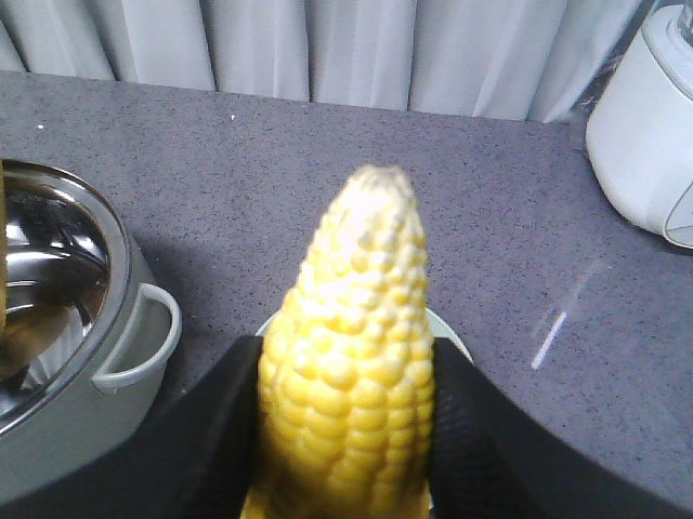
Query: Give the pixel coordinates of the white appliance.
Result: (644,129)
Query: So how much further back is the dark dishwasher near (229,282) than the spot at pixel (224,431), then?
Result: Dark dishwasher not visible
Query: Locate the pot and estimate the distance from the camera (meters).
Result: (64,367), 0.325 m
